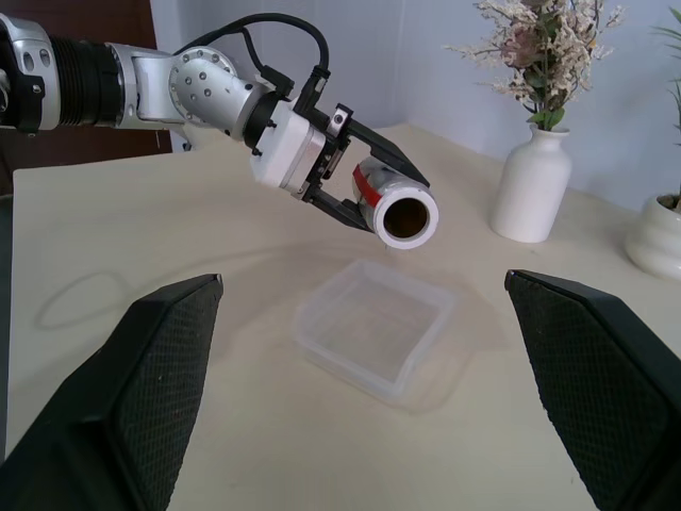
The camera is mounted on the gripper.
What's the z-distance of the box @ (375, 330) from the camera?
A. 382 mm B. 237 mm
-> A. 382 mm
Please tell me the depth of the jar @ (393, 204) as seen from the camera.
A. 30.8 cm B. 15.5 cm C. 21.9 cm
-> A. 30.8 cm
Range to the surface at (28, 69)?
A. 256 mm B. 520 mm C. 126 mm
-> A. 256 mm
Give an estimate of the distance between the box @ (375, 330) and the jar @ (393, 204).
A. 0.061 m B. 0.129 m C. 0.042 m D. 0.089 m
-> B. 0.129 m
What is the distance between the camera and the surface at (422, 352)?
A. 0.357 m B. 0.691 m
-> A. 0.357 m
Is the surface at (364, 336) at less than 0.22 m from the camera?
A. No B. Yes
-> A. No
